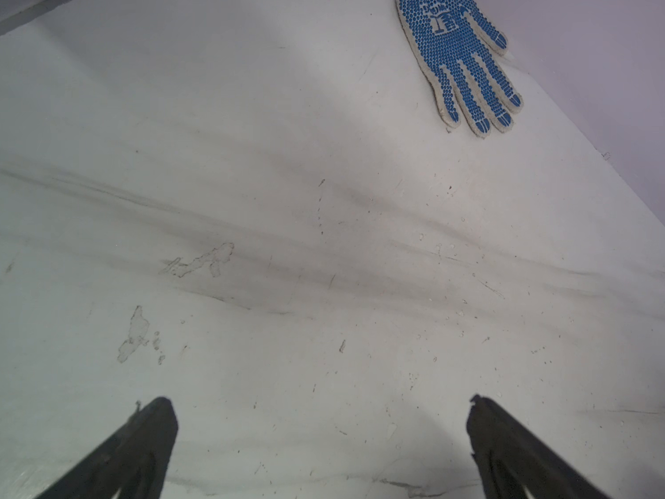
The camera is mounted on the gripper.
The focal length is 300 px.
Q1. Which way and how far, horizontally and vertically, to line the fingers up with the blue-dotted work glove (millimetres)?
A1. 133 mm right and 140 mm up in the gripper frame.

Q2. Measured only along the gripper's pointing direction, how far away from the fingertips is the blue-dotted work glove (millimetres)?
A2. Around 331 mm to go.

